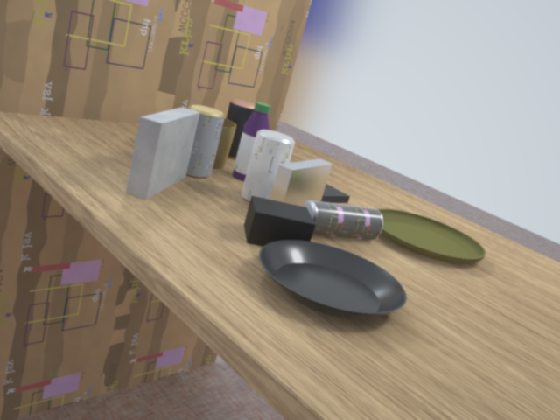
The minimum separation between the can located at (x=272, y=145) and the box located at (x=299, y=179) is 18 millimetres.
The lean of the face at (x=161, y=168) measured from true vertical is 0°.
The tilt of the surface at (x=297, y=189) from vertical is 0°.
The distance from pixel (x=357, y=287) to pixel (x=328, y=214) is 169 millimetres.
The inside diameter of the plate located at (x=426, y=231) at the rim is 206 millimetres.
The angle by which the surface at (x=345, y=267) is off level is 36°.
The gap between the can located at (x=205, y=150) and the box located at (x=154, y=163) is 6 millimetres.
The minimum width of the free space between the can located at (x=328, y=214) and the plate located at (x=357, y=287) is 76 millimetres.
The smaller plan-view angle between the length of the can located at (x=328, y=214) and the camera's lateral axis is 23°.
